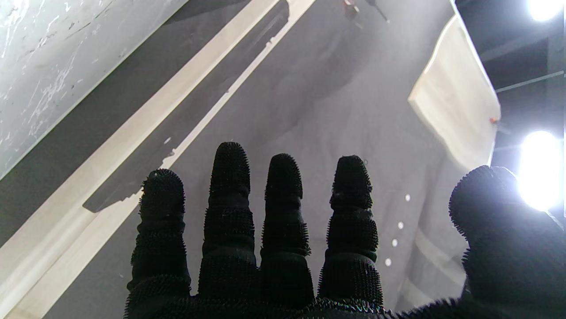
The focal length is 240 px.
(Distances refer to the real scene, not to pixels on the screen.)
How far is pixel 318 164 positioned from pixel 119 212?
0.410 metres

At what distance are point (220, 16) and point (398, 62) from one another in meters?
0.560

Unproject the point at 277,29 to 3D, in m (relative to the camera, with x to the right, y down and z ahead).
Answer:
(-0.003, -0.302, 0.551)

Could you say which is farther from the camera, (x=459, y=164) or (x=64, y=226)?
(x=459, y=164)

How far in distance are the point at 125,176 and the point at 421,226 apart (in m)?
0.797

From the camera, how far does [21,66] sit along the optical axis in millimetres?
220

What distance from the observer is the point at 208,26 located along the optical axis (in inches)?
18.66

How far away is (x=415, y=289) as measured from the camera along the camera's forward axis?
2.348ft

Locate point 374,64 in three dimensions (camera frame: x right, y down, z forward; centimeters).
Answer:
(27.5, -28.4, 70.0)

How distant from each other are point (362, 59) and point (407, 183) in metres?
0.390

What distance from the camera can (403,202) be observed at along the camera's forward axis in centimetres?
71.7

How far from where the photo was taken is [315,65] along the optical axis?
1.959 ft

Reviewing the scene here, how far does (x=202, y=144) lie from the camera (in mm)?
460

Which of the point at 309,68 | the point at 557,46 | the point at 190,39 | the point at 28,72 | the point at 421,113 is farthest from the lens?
the point at 557,46

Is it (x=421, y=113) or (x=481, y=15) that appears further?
(x=481, y=15)

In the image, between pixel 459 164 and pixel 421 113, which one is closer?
pixel 421 113

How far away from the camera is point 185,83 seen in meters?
0.446

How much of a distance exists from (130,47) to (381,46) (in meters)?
0.659

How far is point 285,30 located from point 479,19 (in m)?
3.622

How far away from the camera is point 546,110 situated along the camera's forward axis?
2.257 metres

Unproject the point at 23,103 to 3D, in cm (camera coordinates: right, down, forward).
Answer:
(-27.7, -6.4, 25.7)

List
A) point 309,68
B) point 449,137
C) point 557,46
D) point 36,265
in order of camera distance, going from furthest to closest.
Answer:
point 557,46 > point 449,137 > point 309,68 > point 36,265

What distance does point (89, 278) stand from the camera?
0.354 meters
